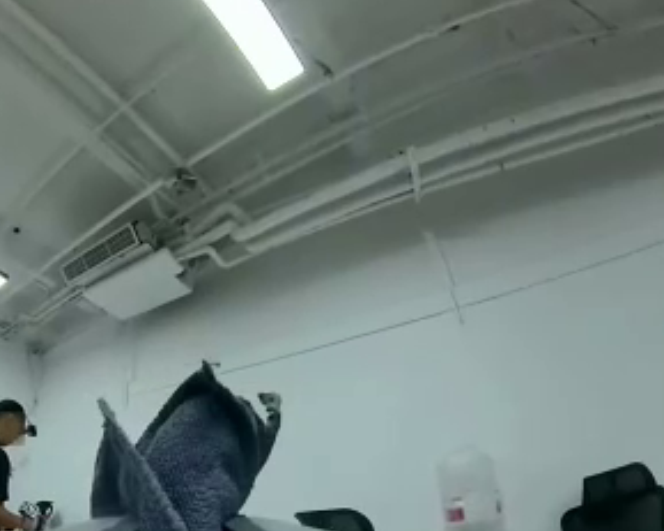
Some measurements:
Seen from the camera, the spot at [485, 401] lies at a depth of 181 centimeters.
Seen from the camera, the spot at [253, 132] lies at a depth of 252 centimeters.
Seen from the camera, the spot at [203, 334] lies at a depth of 265 centimeters.
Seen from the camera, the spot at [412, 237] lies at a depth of 252 centimeters.
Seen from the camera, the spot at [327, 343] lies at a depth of 229 centimeters.
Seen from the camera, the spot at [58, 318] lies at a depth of 298 centimeters.
